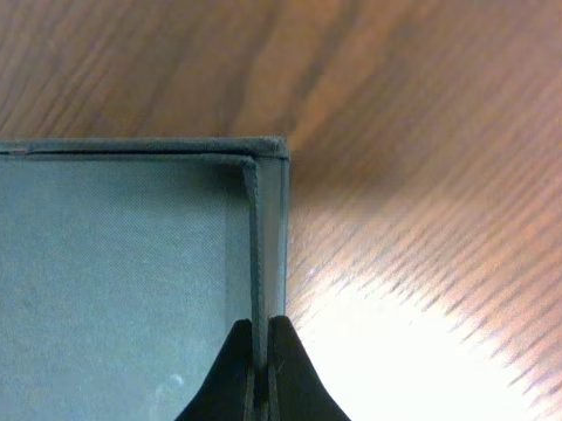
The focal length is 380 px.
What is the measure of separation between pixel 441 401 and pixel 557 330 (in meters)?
0.05

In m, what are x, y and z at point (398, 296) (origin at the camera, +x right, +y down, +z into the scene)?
(0.042, 0.031, 0.141)

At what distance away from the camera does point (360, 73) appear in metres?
0.13

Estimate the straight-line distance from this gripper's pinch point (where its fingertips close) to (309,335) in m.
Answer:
0.06

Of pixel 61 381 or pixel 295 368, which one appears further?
pixel 61 381

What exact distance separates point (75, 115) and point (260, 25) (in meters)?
0.09

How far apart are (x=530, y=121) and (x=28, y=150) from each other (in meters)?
0.19

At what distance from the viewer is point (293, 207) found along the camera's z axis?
14.3 cm

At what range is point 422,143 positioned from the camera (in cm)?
13.3

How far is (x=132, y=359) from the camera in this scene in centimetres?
15.8

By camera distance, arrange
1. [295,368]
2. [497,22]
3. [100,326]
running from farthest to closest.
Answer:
[100,326], [497,22], [295,368]

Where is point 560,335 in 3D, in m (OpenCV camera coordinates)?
(0.094, 0.042, 0.134)

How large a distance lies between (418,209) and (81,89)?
0.14 metres

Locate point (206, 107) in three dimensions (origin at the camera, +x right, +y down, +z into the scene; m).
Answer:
(-0.029, -0.040, 0.144)

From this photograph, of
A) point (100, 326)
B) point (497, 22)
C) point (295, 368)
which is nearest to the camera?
point (295, 368)

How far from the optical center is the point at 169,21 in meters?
0.14

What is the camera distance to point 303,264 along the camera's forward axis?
146 mm

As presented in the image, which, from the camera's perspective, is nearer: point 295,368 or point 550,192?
point 295,368

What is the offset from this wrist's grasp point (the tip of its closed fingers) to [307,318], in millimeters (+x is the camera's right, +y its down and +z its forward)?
(17, 7, 53)

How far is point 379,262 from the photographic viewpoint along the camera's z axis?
14.1 centimetres

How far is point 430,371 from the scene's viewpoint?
143mm

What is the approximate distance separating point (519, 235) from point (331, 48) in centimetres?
9.0

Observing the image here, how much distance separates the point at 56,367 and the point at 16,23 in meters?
0.15

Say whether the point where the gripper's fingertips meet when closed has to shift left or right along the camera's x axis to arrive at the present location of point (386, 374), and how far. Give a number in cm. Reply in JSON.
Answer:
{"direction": "right", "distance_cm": 4.6}

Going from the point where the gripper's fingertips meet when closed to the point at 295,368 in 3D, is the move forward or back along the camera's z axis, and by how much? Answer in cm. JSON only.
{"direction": "back", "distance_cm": 2.4}

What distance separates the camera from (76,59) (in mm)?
151

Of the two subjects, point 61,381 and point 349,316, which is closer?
point 349,316
